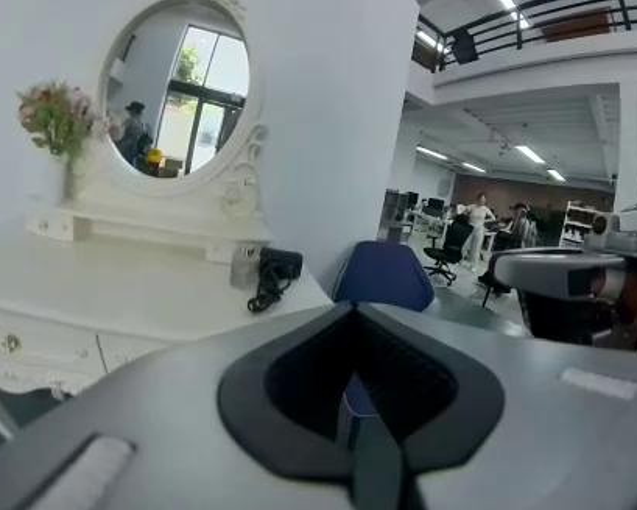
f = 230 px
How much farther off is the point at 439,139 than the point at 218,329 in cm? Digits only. 307.5
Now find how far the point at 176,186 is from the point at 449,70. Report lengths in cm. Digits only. 348.5
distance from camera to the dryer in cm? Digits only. 59.6
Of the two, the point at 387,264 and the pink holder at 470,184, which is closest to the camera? No pink holder visible
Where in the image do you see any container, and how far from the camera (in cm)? 245,262, 56.0cm
